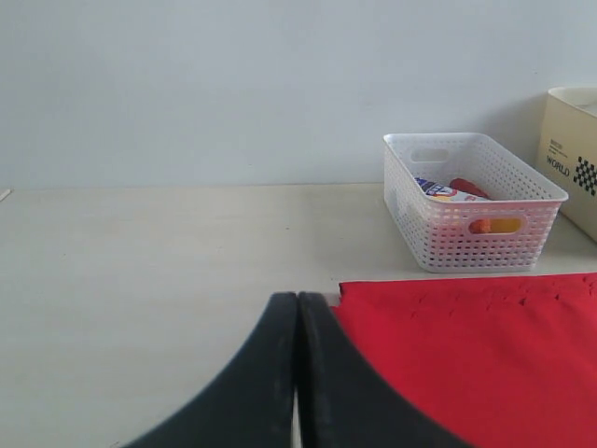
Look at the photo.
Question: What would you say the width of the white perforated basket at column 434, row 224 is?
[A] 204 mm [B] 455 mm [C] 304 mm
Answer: A

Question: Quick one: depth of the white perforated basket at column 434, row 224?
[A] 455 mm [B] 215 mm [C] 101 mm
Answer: A

